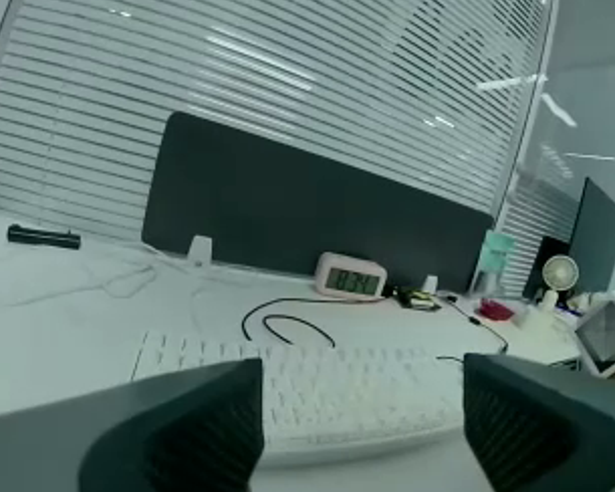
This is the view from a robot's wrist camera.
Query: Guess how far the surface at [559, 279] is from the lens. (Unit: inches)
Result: It's roughly 23.6 in from the lens.
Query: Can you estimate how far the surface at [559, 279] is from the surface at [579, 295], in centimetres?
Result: Looks like 49.5 cm.
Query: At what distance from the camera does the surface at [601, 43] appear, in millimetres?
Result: Maybe 737 mm.
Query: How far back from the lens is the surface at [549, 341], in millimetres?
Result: Estimated at 583 mm.
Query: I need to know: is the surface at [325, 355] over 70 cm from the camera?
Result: No.
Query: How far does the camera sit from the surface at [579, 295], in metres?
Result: Depth: 0.870 m.
